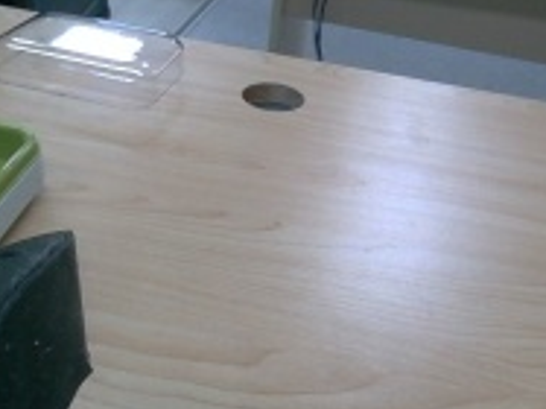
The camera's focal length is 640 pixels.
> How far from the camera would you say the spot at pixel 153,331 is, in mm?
That's 293mm.
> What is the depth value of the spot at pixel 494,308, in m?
Around 0.322m.
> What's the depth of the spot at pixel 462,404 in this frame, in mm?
The spot at pixel 462,404 sits about 269mm away.
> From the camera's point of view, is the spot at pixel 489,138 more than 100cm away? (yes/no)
No.
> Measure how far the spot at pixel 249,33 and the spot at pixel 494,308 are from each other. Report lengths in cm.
Approximately 190.0cm.
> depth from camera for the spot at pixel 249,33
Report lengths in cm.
Roughly 211.2cm from the viewpoint.
